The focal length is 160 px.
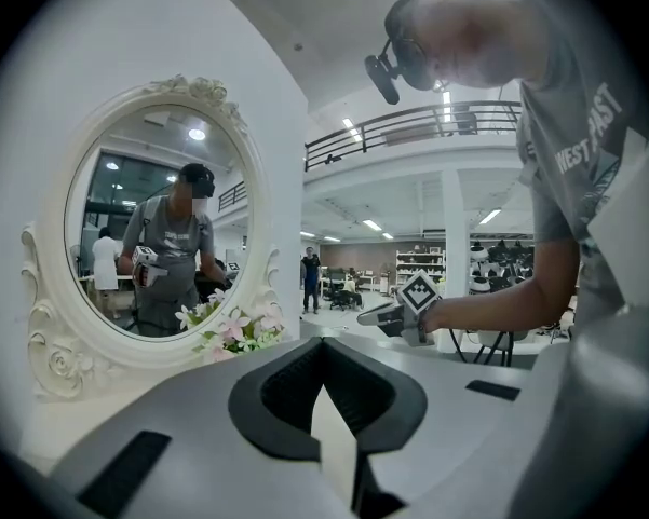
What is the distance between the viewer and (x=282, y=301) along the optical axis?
1.828 feet

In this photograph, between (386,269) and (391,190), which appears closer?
(391,190)

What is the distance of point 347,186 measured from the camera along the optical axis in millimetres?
2475

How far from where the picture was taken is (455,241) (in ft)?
5.37

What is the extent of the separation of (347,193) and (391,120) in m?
1.60

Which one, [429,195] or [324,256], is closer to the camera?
[429,195]

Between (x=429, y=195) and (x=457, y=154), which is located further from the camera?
(x=429, y=195)

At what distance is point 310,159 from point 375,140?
51.80 inches

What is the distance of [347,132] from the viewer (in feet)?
8.59

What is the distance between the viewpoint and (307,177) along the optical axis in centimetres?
282.2

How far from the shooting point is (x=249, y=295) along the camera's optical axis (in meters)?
0.41

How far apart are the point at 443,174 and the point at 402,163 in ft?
1.88

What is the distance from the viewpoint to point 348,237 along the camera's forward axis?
16.899 ft

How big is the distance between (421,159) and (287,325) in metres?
2.47

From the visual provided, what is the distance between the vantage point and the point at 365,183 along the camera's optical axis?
238.6 centimetres

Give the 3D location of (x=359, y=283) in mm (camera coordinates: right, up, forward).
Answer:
(1131, -781, 5254)

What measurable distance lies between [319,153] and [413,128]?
71.52 inches

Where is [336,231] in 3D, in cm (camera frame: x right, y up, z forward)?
(36.0, 85.4, 489.4)

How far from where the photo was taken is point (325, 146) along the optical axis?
2.84 metres

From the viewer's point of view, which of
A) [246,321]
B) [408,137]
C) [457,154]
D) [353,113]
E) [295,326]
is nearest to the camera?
[246,321]

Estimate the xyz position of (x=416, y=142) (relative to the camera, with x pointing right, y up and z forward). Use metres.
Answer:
(1.259, 1.594, 1.782)

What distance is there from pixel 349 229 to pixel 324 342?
4713mm

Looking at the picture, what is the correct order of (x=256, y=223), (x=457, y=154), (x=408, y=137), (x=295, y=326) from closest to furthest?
(x=256, y=223)
(x=295, y=326)
(x=457, y=154)
(x=408, y=137)
